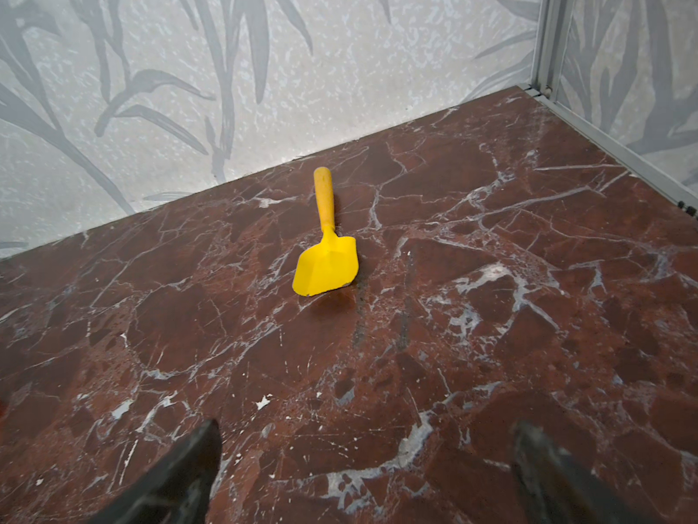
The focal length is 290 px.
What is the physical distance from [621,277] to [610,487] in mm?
150

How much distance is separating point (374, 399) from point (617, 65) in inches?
19.27

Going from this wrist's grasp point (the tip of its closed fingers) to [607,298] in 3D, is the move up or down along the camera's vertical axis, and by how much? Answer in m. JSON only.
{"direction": "up", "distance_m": 0.024}

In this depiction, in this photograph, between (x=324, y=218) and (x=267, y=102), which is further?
(x=267, y=102)

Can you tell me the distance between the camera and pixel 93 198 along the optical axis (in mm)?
595

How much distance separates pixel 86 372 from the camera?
35.0 centimetres

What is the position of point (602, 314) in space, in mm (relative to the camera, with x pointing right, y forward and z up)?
(198, 220, -38)

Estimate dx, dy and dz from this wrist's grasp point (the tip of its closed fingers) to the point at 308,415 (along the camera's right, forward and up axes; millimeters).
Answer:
(-36, 148, -66)

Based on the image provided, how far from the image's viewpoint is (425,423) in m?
0.21

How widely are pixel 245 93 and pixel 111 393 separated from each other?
0.43 meters

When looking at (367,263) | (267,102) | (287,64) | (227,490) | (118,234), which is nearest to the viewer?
(227,490)

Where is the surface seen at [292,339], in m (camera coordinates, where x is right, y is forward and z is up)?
(-0.055, 0.292, -0.072)

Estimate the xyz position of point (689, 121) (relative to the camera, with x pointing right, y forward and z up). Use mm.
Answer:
(364, 300, 141)

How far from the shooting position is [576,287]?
0.24 meters

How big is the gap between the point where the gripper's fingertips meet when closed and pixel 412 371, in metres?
0.15

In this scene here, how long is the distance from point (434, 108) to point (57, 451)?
654mm

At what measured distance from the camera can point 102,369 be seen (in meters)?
0.34

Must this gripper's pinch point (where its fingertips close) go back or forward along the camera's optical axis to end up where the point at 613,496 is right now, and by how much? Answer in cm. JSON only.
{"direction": "back", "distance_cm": 3.4}

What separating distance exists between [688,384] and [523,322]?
98 mm

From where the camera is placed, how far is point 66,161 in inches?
21.45

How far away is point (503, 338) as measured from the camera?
0.23 m

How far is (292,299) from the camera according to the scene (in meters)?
0.33

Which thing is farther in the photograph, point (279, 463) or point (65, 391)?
point (65, 391)

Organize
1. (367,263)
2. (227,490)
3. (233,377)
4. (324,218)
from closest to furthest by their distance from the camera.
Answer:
(227,490), (233,377), (367,263), (324,218)

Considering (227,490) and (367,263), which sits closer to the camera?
(227,490)

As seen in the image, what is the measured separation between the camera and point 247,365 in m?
0.29

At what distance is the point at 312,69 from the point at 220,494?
0.52 metres
